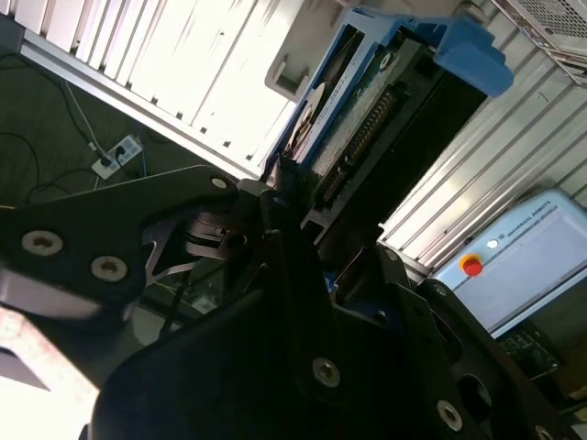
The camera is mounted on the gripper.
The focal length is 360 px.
**Question:** dist the disk at x=362, y=137 to point x=86, y=282?
**Answer:** around 8.6 cm

**Question:** What's the straight distance from point x=167, y=22 over to point x=70, y=223?
**Answer:** around 48.6 cm

**Question:** I need to know which of the disk at x=362, y=137 and point x=86, y=282 is farther from the camera.
**Answer:** the disk at x=362, y=137

**Question:** between point x=167, y=22 and point x=289, y=263 which is further from camera
**Answer:** point x=167, y=22

**Question:** What's the depth to point x=70, y=223?
**Answer:** around 7.5 cm

